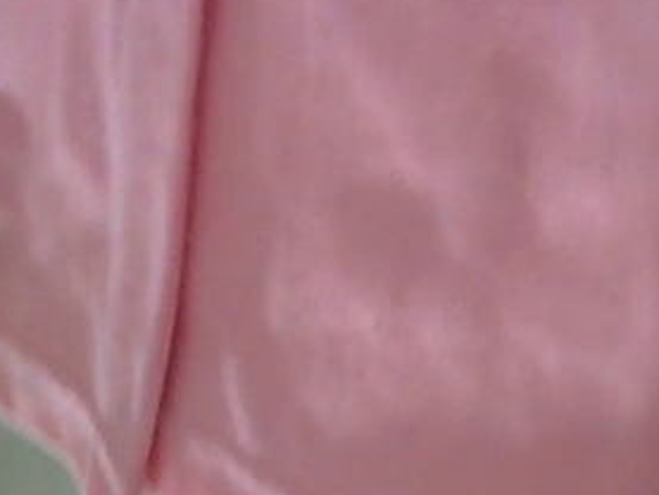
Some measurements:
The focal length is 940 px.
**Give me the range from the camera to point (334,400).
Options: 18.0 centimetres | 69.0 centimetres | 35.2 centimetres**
18.0 centimetres

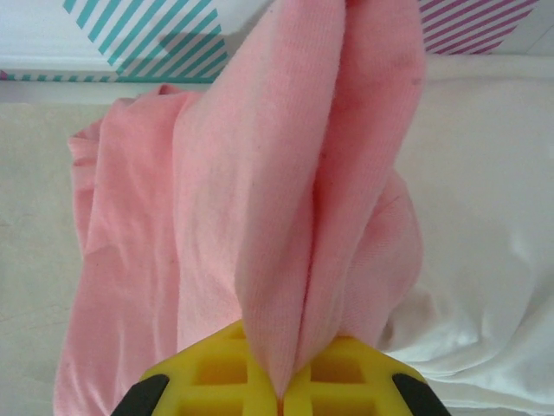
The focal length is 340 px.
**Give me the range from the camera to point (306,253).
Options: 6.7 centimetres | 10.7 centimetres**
6.7 centimetres

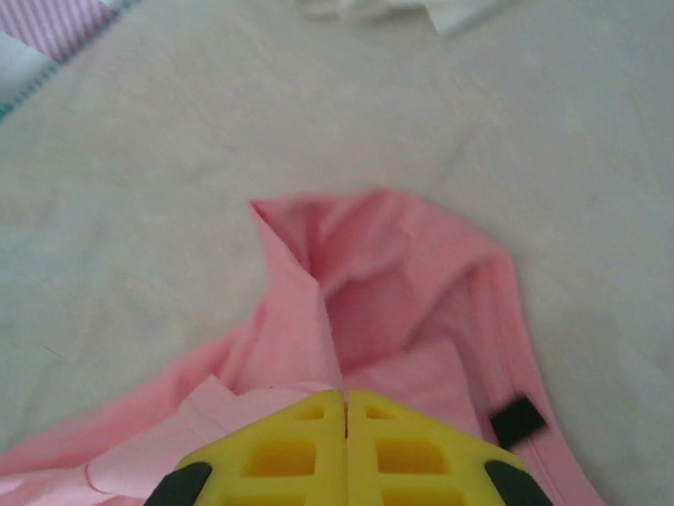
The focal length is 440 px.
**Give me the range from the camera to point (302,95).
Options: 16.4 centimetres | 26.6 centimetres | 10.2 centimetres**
26.6 centimetres

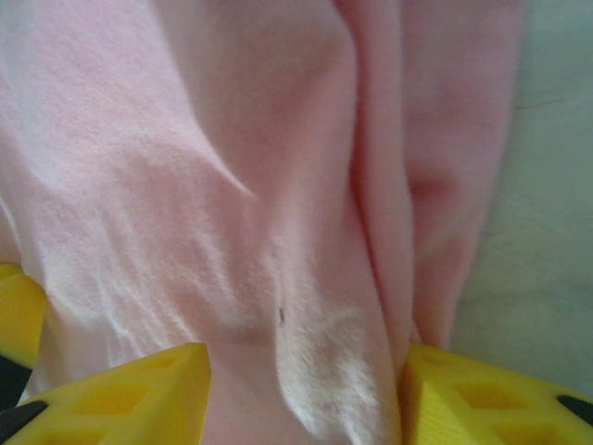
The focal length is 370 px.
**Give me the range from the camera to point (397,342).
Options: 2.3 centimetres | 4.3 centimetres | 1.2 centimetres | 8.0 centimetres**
8.0 centimetres

